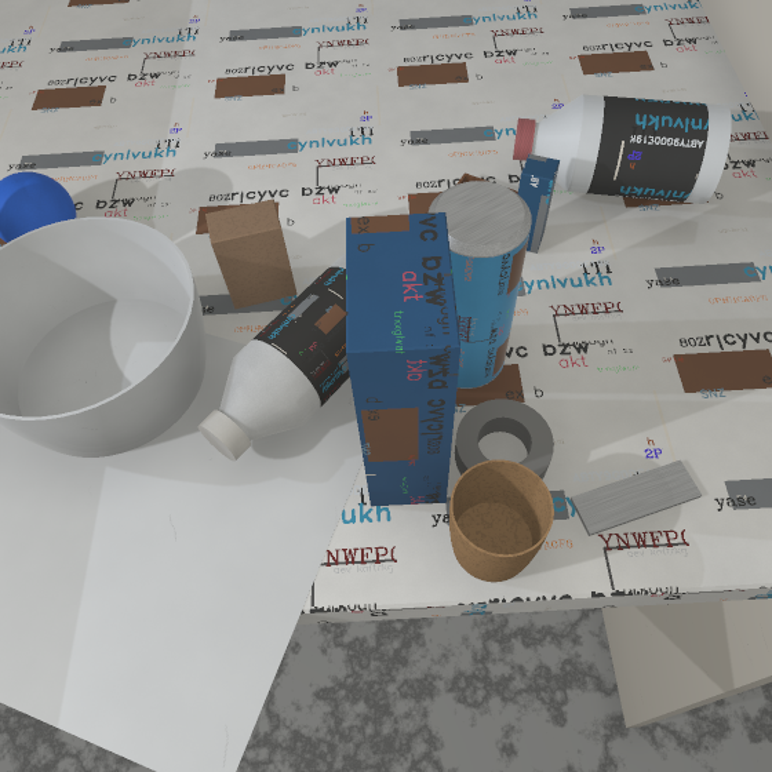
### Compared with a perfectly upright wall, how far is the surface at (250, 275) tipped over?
Approximately 0 degrees

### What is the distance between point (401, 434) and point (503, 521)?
Approximately 10.3 cm

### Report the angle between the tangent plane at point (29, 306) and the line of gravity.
Approximately 12 degrees

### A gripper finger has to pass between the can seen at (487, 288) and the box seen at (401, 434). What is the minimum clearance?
Approximately 0.9 cm

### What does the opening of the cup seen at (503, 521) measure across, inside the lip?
Approximately 5.0 cm

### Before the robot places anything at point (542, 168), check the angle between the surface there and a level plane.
Approximately 0 degrees

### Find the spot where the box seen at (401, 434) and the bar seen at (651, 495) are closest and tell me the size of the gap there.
Approximately 7.3 cm

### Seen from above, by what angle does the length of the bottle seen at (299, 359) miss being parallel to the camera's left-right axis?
Approximately 52 degrees

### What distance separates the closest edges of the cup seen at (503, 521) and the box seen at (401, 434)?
Approximately 0.9 cm

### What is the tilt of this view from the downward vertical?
Approximately 31 degrees

